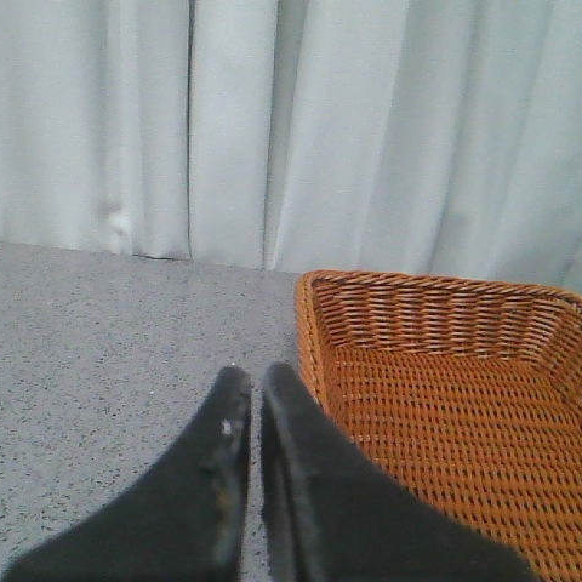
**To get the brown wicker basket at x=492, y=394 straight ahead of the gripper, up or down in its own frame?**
down

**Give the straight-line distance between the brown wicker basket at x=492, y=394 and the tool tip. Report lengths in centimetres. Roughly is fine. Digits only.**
37

